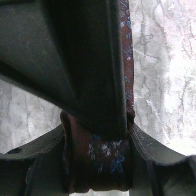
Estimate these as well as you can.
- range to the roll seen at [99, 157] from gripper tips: 4.3 cm.
